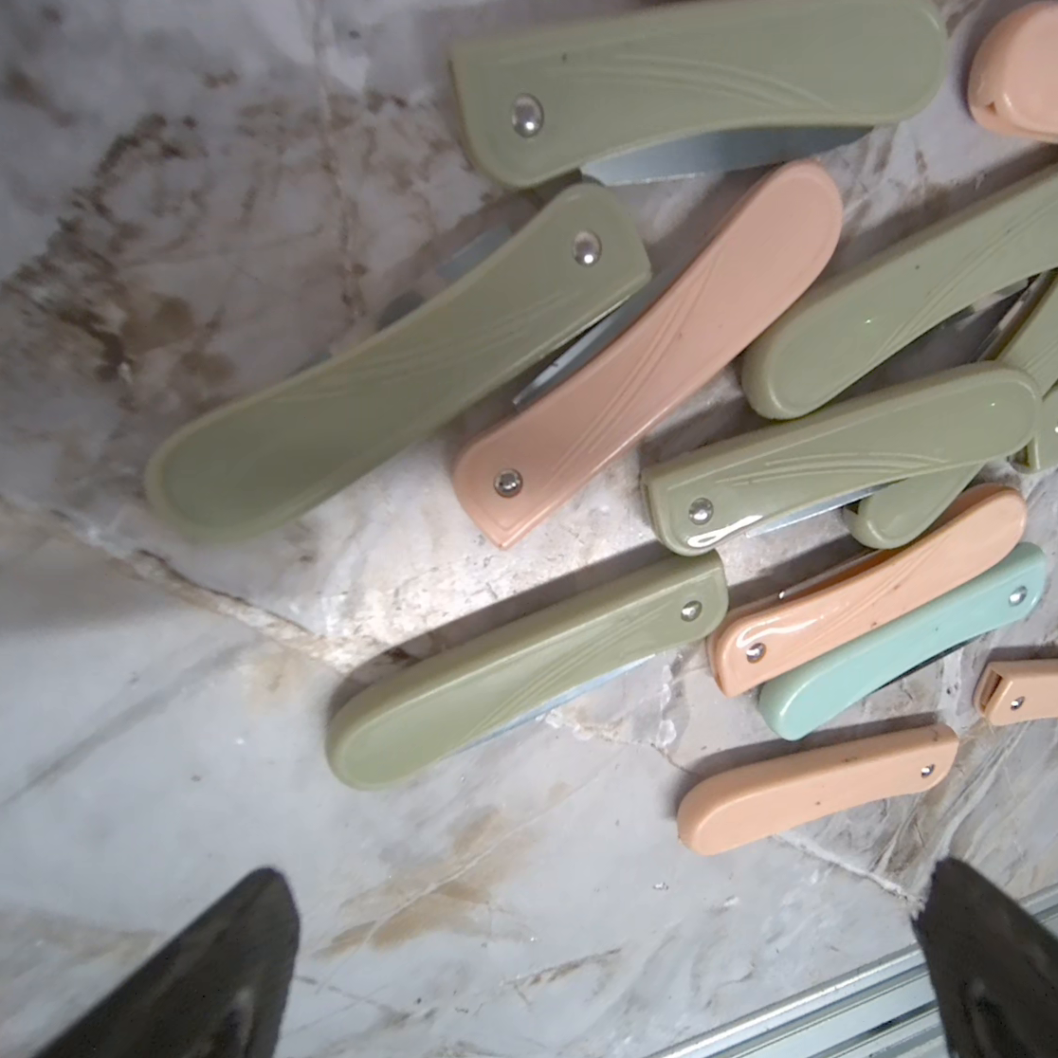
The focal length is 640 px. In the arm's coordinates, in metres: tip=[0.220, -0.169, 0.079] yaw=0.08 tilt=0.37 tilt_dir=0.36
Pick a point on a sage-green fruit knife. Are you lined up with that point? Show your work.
Sage-green fruit knife: pixel (756, 79)
Going straight down, the gripper lands at: (519, 677)
Gap right in the picture ≈ 0.050 m
Gap up in the picture ≈ 0.112 m
Picture right, in the arm's axes = (cos(yaw), sin(yaw)) = (cos(0.08), sin(0.08)) = (0.997, 0.080)
Picture up, in the arm's axes = (-sin(yaw), cos(yaw)) = (-0.080, 0.997)
Move = gap right * picture right + gap up * picture up = 0.050 * (0.997, 0.080) + 0.112 * (-0.080, 0.997) = (0.041, 0.116) m
New position = tip + move = (0.220, -0.169) + (0.041, 0.116) = (0.261, -0.053) m
Length of the move = sqrt(0.041^2 + 0.116^2) = 0.123 m
Lined up (within 0.02 m)? 0.123 >= 0.02, so no
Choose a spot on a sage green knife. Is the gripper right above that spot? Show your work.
Sage green knife: pixel (263, 458)
Going straight down, the gripper lands at: (519, 677)
Gap right in the picture ≈ -0.043 m
Gap up in the picture ≈ 0.053 m
Picture right, in the arm's axes = (cos(yaw), sin(yaw)) = (cos(0.08), sin(0.08)) = (0.997, 0.080)
Picture up, in the arm's axes = (-sin(yaw), cos(yaw)) = (-0.080, 0.997)
Move = gap right * picture right + gap up * picture up = -0.043 * (0.997, 0.080) + 0.053 * (-0.080, 0.997) = (-0.047, 0.049) m
New position = tip + move = (0.220, -0.169) + (-0.047, 0.049) = (0.173, -0.120) m
Length of the move = sqrt((-0.047)^2 + 0.049^2) = 0.068 m
Lined up (within 0.02 m)? 0.068 >= 0.02, so no
